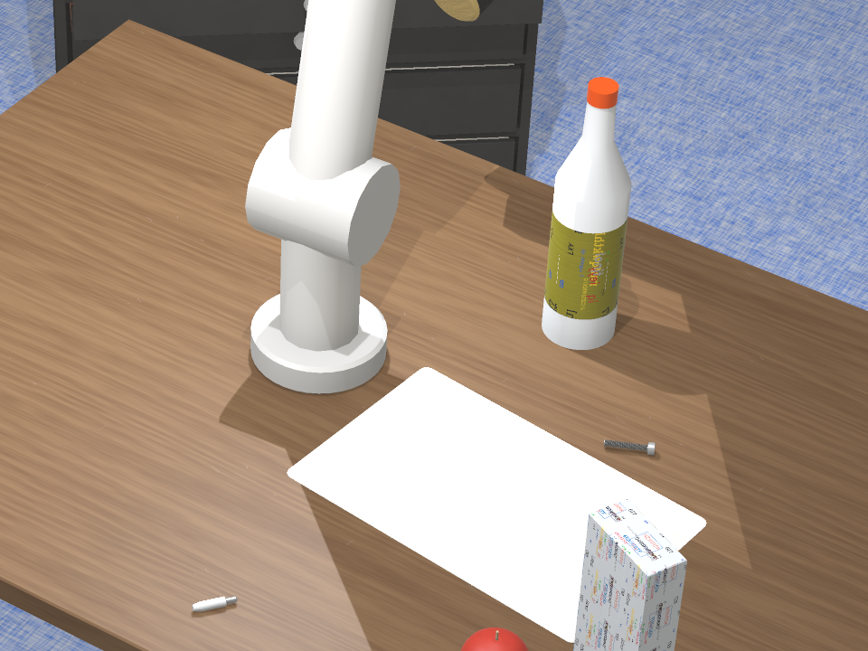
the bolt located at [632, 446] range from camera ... 275 centimeters.
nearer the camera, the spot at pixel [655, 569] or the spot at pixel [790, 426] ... The spot at pixel [655, 569].
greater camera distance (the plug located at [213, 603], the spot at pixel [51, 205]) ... The spot at pixel [51, 205].
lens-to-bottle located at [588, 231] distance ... 278 centimeters.
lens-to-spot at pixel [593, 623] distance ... 247 centimeters.
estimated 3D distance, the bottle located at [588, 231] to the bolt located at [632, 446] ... 22 centimeters.
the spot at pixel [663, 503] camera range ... 270 centimeters.
